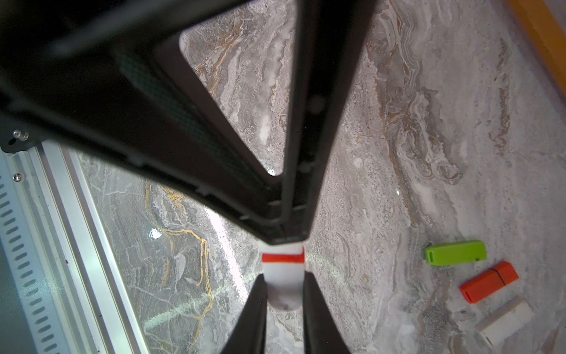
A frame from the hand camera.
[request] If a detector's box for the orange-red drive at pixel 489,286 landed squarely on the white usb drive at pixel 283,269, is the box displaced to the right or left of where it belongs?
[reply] Left
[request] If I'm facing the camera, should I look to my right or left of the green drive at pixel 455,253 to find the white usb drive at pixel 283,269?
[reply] Right
